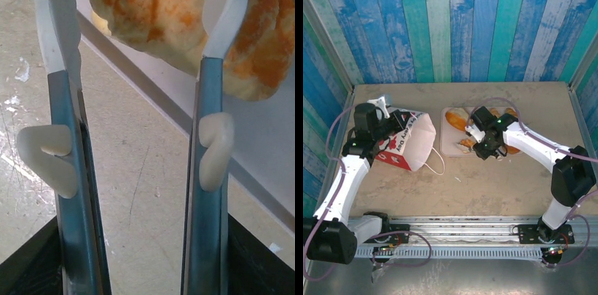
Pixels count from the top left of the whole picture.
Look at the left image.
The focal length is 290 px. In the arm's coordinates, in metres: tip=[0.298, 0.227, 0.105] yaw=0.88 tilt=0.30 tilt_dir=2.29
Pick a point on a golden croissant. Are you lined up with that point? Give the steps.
Golden croissant: at (149, 5)
Where the gripper would land: (135, 149)
Gap right in the image ≈ 0.005 m
Gap up in the image ≈ 0.077 m
Image right, in the arm's axes = (cos(yaw), sin(yaw)) = (cos(0.88), sin(0.88)) = (0.637, 0.771)
Image up, in the arm's axes = (-sin(yaw), cos(yaw)) = (-0.771, 0.637)
Move = gap right × image right + gap up × image up = 0.005 × (0.637, 0.771) + 0.077 × (-0.771, 0.637) = (-0.056, 0.053) m
Target = tip + move = (0.298, 0.227) + (-0.056, 0.053) = (0.242, 0.280) m
Distance to move = √((-0.056)² + 0.053²) = 0.077 m
Lined up (within 0.02 m)? 0.077 ≥ 0.02, so no
